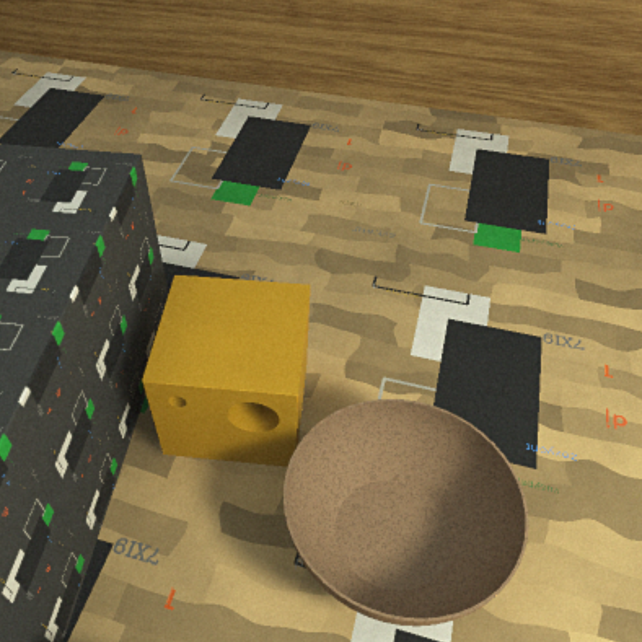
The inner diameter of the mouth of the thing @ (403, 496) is 11.3 cm.
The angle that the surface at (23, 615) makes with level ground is 90 degrees.
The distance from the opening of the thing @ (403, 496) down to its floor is 4.1 cm.
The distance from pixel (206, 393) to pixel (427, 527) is 13.8 cm.
